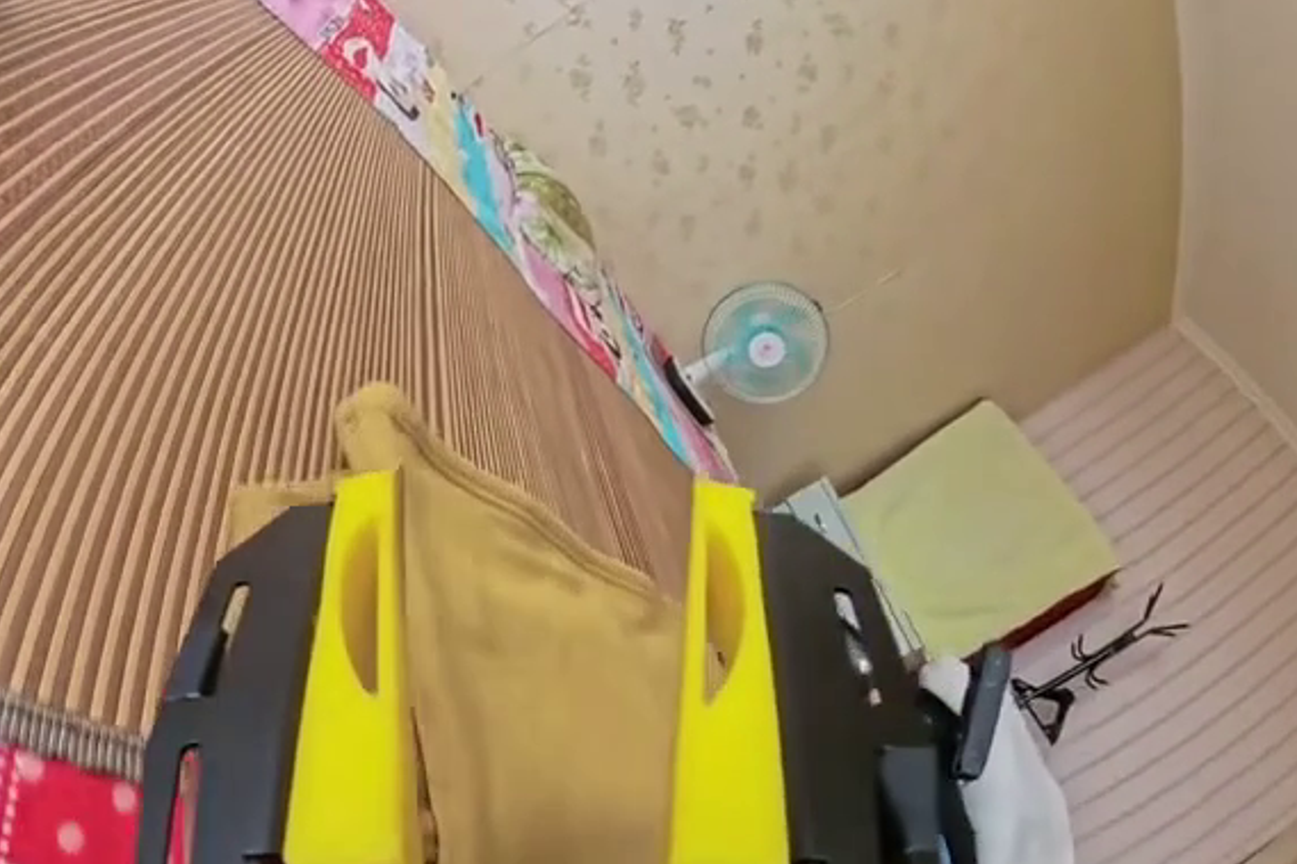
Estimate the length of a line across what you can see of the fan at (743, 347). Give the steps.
True size ≈ 38.2 cm
Endpoints: (711, 315), (792, 395)
Apparent size = √((792 - 711)² + (395 - 315)²) = 114 px
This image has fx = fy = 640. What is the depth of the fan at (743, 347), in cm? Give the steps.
Distance from the camera = focal length · true size / apparent size = 640 · 38.2 / 114 = 214.5 cm
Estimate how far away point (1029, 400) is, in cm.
301.1
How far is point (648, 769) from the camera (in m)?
0.532
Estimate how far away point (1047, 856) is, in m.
0.758
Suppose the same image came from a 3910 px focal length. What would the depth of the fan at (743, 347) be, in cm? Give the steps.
Distance from the camera = focal length · true size / apparent size = 3910 · 38.2 / 114 = 1310.2 cm
